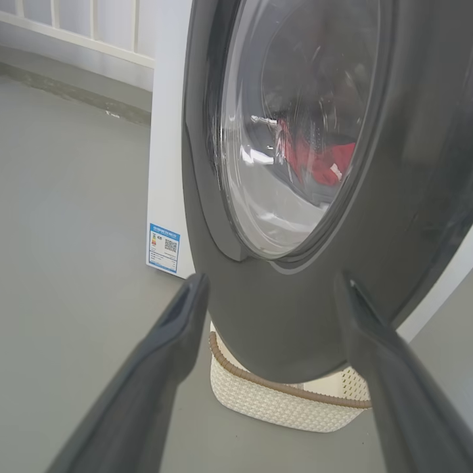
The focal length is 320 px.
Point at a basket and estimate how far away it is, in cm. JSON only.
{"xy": [316, 406], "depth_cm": 43.0}
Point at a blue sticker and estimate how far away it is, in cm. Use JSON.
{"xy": [164, 240], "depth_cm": 65.5}
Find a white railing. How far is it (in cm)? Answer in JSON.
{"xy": [16, 18], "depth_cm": 132.9}
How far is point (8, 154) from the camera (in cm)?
95.3
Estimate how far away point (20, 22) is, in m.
1.335
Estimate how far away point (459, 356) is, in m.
0.737
